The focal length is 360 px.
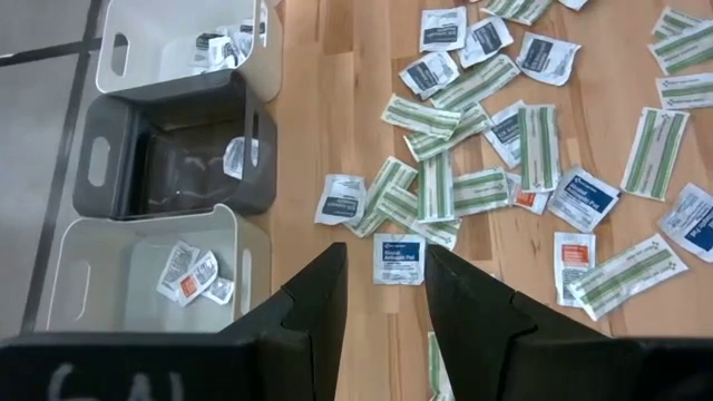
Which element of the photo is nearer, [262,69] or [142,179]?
[262,69]

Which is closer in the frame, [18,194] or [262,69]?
[262,69]

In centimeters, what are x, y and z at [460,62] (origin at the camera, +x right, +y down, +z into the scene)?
(10.9, -15.0, 38.4)

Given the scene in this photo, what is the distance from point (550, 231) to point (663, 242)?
8.7cm

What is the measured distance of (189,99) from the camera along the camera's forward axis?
1.305ft

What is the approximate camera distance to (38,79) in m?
1.822

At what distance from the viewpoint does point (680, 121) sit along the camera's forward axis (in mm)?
321

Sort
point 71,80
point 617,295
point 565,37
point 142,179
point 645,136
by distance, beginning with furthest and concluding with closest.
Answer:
point 71,80 → point 142,179 → point 565,37 → point 645,136 → point 617,295

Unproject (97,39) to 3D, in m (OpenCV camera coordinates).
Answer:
(-1.310, -0.824, 1.789)

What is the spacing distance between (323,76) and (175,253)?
265 millimetres

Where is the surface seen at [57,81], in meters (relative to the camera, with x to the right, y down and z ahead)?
(-1.509, -0.610, 1.786)

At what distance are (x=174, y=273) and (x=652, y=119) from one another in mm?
505

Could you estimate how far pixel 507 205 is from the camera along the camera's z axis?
338 mm

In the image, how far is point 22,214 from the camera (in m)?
1.636

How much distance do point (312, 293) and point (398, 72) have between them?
372 millimetres

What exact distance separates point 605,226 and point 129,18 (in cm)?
57.0

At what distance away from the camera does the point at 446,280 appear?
0.086m

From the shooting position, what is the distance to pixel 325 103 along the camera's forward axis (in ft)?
1.361

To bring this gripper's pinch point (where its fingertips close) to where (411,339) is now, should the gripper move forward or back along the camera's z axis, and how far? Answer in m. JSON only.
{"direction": "forward", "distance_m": 0.220}

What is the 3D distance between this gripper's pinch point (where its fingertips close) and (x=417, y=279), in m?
0.241

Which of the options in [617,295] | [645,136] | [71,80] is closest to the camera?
[617,295]

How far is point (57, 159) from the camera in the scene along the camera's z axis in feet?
5.442

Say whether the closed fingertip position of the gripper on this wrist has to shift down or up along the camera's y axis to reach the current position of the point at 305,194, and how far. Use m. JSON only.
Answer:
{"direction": "up", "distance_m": 0.029}

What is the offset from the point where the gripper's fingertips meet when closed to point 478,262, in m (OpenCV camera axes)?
(0.101, 0.035, 0.223)

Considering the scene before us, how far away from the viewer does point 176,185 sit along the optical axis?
0.432 metres

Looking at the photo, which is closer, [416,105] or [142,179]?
[416,105]

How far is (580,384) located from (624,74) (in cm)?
40.3
